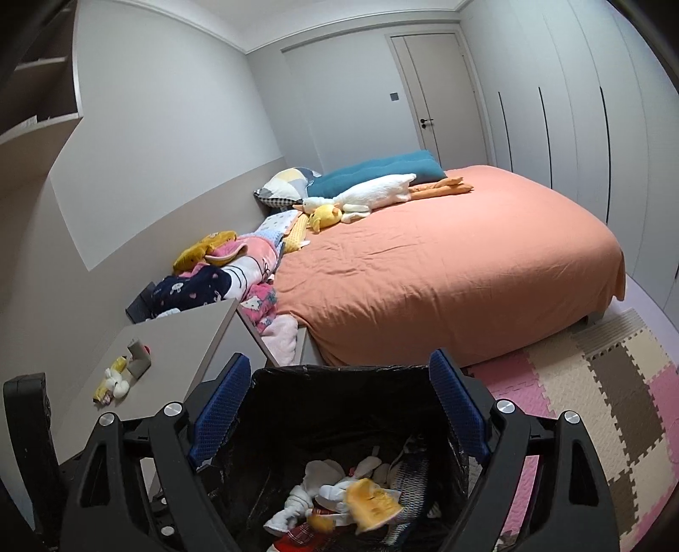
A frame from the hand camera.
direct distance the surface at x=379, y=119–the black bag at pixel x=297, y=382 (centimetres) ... 290
